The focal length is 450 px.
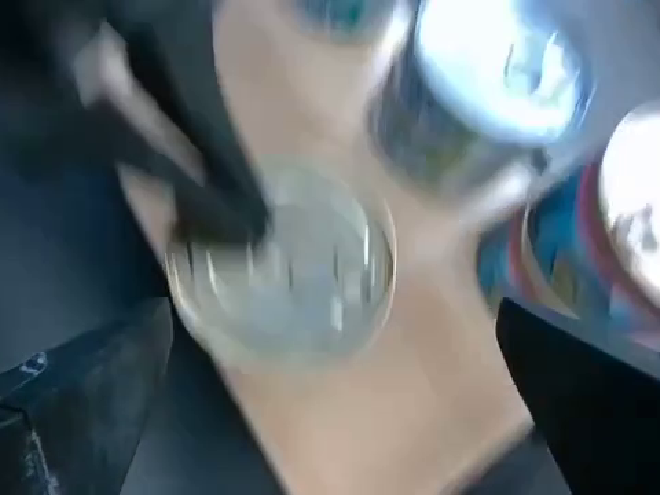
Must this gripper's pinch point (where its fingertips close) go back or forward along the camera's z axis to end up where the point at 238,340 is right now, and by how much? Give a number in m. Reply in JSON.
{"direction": "forward", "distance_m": 0.043}

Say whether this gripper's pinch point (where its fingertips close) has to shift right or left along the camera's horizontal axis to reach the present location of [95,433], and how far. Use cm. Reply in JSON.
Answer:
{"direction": "left", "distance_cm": 4.3}

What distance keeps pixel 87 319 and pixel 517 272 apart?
19.0 cm

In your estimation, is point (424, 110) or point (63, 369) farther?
point (424, 110)

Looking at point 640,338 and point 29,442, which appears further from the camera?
point 640,338

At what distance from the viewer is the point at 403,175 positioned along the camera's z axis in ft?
0.773

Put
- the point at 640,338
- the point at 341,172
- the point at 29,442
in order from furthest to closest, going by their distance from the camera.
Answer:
the point at 341,172 > the point at 640,338 > the point at 29,442

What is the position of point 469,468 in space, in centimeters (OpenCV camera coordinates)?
(6.2, 9.8, 20.2)

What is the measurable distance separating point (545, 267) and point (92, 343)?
170 mm

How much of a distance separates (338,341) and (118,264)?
11.1cm

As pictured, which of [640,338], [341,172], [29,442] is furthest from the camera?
[341,172]

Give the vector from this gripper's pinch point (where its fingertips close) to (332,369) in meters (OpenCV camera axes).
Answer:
(-0.003, 0.036, 0.090)

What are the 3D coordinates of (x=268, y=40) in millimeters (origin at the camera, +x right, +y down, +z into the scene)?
(-35, -117, 251)

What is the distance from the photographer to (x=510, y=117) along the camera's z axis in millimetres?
193

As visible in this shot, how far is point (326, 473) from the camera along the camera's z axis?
0.609ft

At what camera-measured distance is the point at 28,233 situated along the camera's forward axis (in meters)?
0.195

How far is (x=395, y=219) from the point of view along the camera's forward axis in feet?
0.764

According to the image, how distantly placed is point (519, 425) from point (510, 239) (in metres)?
0.088

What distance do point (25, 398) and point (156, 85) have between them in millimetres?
94

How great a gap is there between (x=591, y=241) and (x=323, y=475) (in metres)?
0.138

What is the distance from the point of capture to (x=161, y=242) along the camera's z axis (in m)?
0.201

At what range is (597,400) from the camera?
0.259ft

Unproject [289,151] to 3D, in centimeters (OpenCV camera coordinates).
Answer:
(-2.1, -4.9, 23.1)

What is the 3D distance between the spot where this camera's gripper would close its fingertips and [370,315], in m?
0.057

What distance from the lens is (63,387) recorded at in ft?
0.207

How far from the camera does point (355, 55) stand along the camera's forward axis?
262 mm
